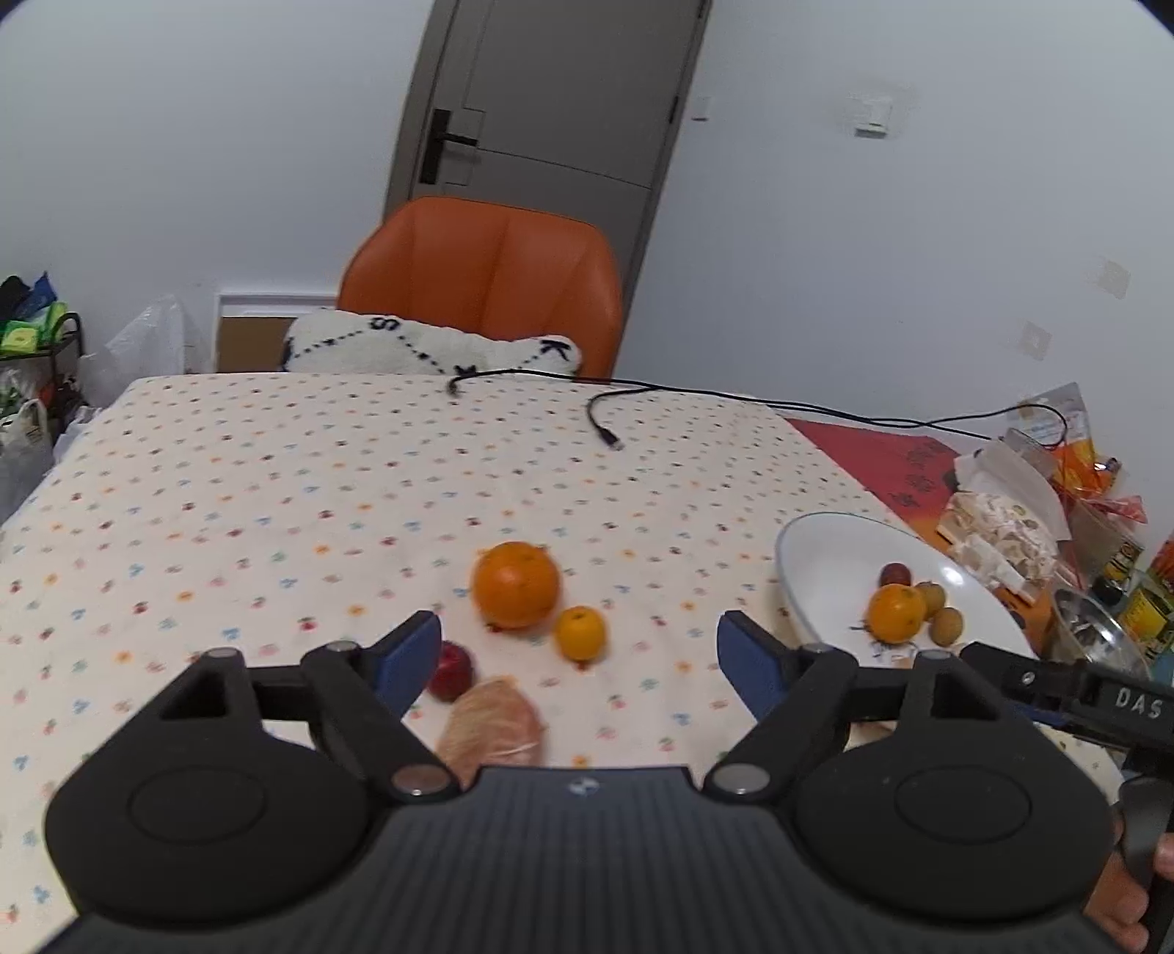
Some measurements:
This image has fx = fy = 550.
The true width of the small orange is 25 mm.
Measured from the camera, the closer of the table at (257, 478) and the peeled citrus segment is the peeled citrus segment.
